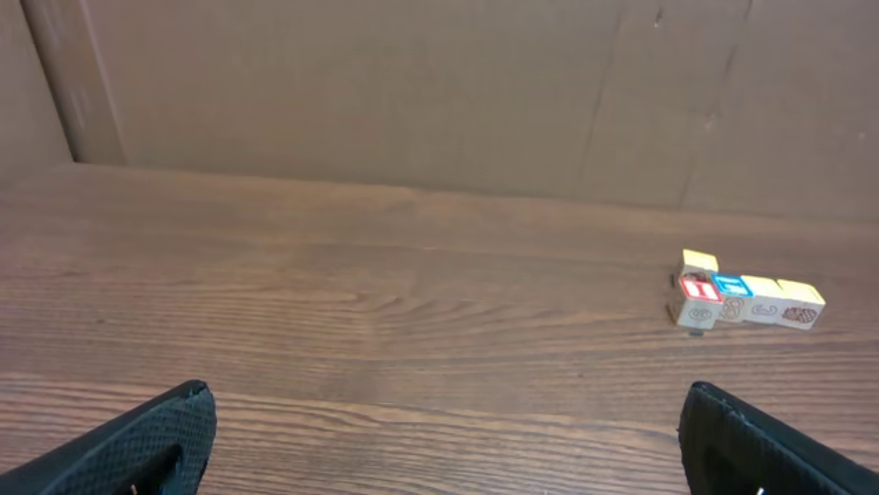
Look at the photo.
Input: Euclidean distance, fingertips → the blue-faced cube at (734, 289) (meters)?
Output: 0.393m
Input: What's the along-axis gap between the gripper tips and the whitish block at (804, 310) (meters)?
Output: 0.256m
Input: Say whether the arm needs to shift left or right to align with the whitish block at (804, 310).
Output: right
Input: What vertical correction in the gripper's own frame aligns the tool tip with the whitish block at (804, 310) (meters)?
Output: 0.147m down
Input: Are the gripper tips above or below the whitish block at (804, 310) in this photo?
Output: below
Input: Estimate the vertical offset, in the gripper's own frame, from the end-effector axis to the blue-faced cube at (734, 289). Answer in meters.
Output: 0.132m down
